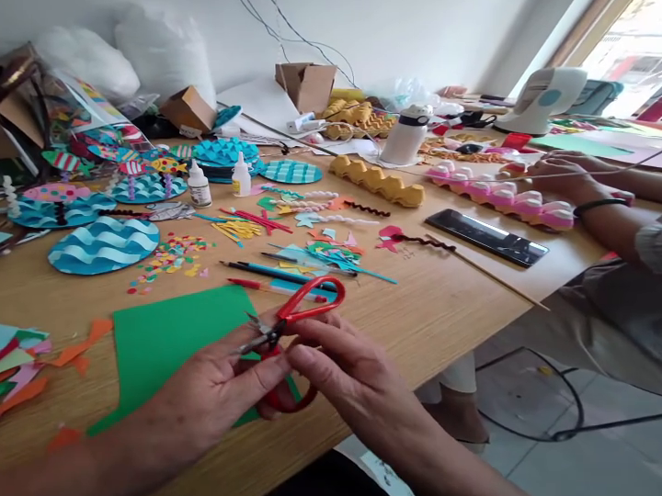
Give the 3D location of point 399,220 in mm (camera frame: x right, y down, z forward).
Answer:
(116, -67, 537)

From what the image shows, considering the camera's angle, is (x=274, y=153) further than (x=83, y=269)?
Yes

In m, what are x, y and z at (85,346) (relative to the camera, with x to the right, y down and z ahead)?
(-0.243, 0.131, 0.261)

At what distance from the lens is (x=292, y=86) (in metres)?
0.933

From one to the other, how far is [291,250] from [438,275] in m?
0.206

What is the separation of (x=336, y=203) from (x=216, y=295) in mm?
316

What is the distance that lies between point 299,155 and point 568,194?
587 mm

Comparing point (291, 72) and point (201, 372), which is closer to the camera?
point (201, 372)

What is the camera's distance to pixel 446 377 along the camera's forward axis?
0.860 metres

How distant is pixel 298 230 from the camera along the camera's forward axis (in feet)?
1.528

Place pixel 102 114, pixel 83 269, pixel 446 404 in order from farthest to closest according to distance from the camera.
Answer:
1. pixel 446 404
2. pixel 102 114
3. pixel 83 269

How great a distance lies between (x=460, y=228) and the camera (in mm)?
546

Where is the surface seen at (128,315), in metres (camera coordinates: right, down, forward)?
(-0.220, 0.099, 0.292)

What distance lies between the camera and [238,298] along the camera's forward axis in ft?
1.118

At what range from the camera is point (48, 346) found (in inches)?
9.95

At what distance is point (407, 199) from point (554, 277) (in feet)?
0.827

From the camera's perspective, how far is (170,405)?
5.98 inches

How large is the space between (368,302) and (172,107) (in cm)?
84.0

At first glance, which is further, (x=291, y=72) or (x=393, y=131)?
(x=291, y=72)

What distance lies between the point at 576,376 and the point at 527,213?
982 millimetres

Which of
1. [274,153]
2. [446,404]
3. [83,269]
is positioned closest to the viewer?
[83,269]

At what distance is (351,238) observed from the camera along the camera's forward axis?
47.3 cm

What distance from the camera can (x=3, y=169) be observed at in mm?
396
